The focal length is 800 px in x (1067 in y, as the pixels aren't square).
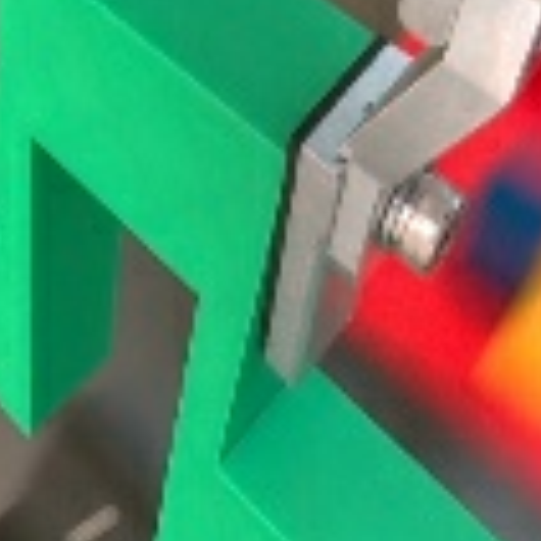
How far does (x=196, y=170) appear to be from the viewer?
12.4 cm

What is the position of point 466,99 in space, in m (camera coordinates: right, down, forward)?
(0.022, -0.015, 0.101)

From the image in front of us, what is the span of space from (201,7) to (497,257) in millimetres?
221

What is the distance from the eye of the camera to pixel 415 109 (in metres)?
0.104

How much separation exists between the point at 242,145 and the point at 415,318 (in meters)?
0.273

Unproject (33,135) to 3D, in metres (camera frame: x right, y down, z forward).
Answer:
(-0.045, -0.019, 0.147)

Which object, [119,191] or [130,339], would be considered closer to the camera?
[119,191]

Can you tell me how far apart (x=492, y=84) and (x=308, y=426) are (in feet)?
0.245

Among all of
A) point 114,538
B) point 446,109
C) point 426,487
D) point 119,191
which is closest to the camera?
point 446,109

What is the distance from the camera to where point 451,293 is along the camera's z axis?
38.0 cm

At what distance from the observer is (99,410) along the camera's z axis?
450 millimetres

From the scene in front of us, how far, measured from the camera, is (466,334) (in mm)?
376

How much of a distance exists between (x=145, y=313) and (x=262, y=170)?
34.8 cm

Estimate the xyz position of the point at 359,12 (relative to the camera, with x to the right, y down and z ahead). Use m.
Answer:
(0.047, -0.106, 0.466)

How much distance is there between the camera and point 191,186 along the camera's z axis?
4.95 inches

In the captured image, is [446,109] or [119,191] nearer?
[446,109]

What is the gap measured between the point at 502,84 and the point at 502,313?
281 millimetres

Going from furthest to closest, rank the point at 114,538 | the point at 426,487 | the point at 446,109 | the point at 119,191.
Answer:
the point at 114,538 → the point at 426,487 → the point at 119,191 → the point at 446,109

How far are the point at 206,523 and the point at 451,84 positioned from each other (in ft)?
0.278

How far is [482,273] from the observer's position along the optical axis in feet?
1.140

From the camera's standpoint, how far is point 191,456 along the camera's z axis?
152 millimetres

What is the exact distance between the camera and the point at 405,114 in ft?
0.344
